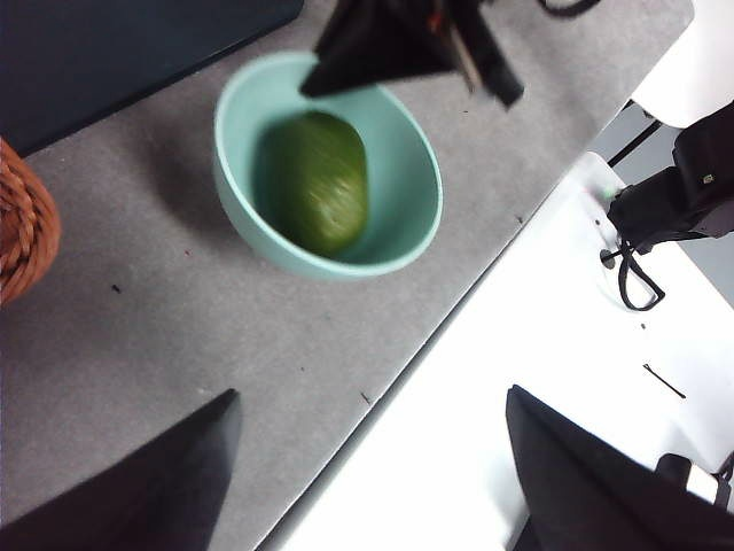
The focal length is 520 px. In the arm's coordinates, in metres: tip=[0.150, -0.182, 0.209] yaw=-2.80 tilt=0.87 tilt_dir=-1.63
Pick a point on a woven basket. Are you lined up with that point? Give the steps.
Woven basket: pixel (29, 217)
Spot straight below the gripper: (229, 464)
Error right in the image ~ -0.104 m
Error up in the image ~ 0.087 m
Image right, in the arm's axes = (cos(yaw), sin(yaw)) = (cos(-2.80), sin(-2.80)) = (-0.942, -0.335)
Image up, in the arm's axes = (-sin(yaw), cos(yaw)) = (0.335, -0.942)
Move = error right * image right + error up * image up = -0.104 * (-0.942, -0.335) + 0.087 * (0.335, -0.942) = (0.127, -0.047) m
New position = tip + move = (0.150, -0.182) + (0.127, -0.047) = (0.277, -0.229) m
Length of the move = sqrt(0.127**2 + (-0.047)**2) = 0.135 m
Lined up (within 0.02 m)? 0.135 >= 0.02, so no
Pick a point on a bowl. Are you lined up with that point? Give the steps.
Bowl: pixel (260, 94)
Spot straight below the gripper: (229, 464)
Error right in the image ~ -0.020 m, after correcting for the viewing angle (in raw pixels, the point is right of the landing spot)
Error up in the image ~ 0.174 m
Image right, in the arm's axes = (cos(yaw), sin(yaw)) = (cos(-2.80), sin(-2.80)) = (-0.942, -0.335)
Image up, in the arm's axes = (-sin(yaw), cos(yaw)) = (0.335, -0.942)
Move = error right * image right + error up * image up = -0.020 * (-0.942, -0.335) + 0.174 * (0.335, -0.942) = (0.077, -0.157) m
New position = tip + move = (0.150, -0.182) + (0.077, -0.157) = (0.227, -0.339) m
Length of the move = sqrt(0.077**2 + (-0.157)**2) = 0.175 m
Lined up (within 0.02 m)? 0.175 >= 0.02, so no
